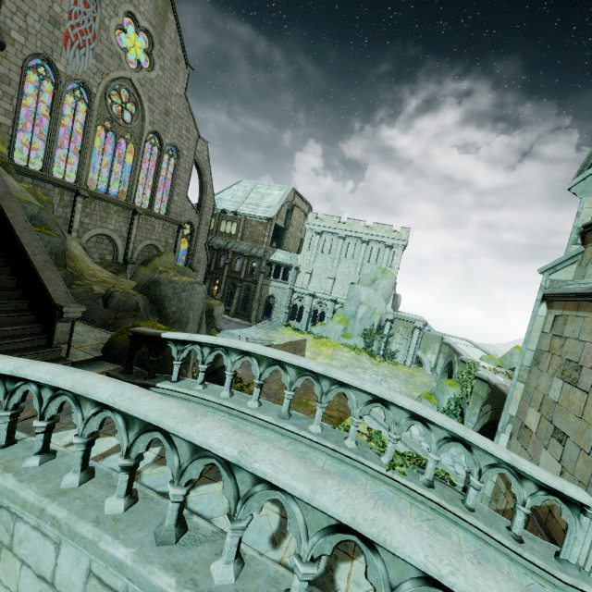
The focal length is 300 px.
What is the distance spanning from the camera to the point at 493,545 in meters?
4.39

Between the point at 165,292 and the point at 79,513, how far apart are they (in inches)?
392

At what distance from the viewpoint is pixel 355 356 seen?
33.8 metres

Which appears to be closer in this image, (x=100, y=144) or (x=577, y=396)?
(x=577, y=396)

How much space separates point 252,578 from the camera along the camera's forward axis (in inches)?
106

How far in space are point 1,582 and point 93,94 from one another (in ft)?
89.8

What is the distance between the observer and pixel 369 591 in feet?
10.5

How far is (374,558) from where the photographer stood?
2279 mm

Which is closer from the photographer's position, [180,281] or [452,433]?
[452,433]

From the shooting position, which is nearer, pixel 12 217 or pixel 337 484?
pixel 337 484

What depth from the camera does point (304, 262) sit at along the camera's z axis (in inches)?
1666

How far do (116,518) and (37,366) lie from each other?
2019 millimetres

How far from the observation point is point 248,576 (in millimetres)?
2709

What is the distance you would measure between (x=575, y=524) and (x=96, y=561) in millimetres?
6203

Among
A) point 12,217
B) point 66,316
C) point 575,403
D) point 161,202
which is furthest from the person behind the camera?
point 161,202

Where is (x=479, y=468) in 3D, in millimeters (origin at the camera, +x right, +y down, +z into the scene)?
(2934, 2757, 4730)

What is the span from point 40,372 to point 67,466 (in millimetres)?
1197

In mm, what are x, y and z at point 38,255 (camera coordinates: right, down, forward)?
(-6623, -1034, 7609)

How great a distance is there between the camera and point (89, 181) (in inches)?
1276

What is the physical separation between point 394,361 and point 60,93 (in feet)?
129

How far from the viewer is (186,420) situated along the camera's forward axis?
2816 mm

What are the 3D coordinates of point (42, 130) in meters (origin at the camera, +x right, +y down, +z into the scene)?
(-32.65, -21.23, 38.06)

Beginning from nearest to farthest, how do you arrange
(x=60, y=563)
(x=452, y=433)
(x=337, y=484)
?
(x=337, y=484) → (x=60, y=563) → (x=452, y=433)
